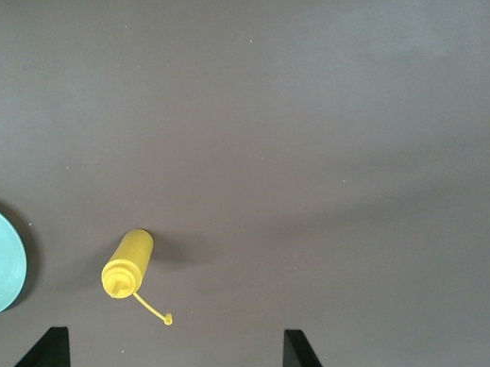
Sideways distance, fingertips to the yellow squeeze bottle seen at (124,271) (cm)? Roughly is fine.
Close to 8 cm to the left.
How far ahead of the fingertips, along the gripper's axis, is the yellow squeeze bottle seen at (124,271) (cm)? Roughly is fine.
I'd say 25 cm.
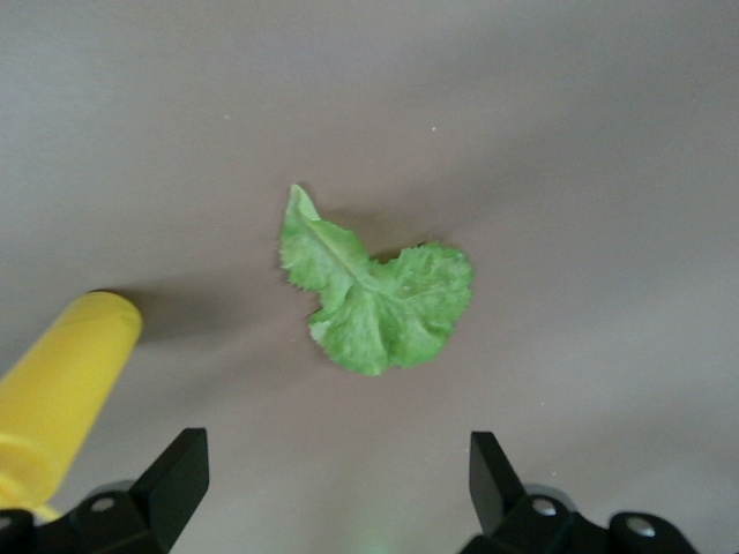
Sideways distance, fingertips to the yellow squeeze bottle seen at (54,391) (cm)? Roughly is fine.
Close to 14 cm to the left.
How far ahead of the fingertips, along the gripper's axis, is the leaf seen at (388,314) (cm)? Roughly is fine.
I'd say 18 cm.
